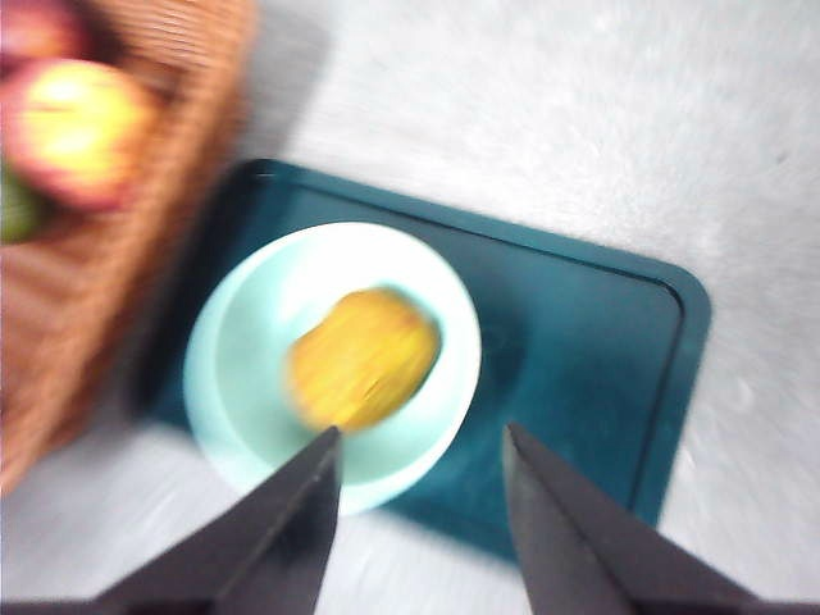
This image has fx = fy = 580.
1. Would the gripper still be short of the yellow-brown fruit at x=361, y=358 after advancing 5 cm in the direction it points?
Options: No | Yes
Yes
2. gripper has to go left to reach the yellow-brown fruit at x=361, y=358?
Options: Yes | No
Yes
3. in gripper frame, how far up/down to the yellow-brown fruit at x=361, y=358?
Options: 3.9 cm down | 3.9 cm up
3.9 cm down
